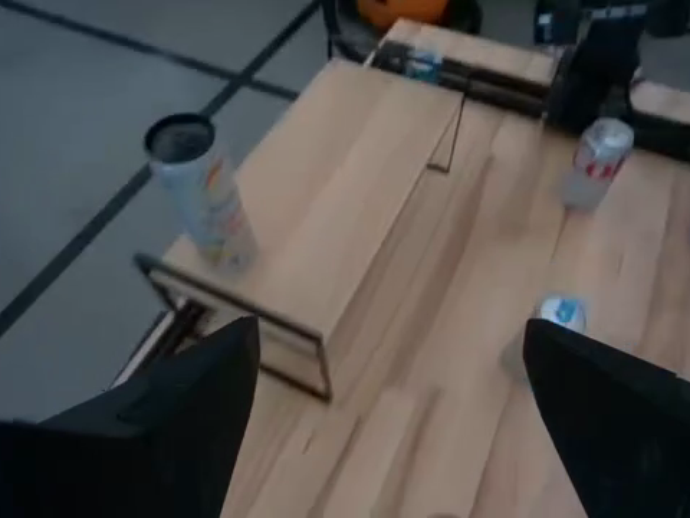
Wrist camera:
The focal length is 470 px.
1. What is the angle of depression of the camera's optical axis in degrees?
57
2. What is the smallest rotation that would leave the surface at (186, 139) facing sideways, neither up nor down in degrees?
88
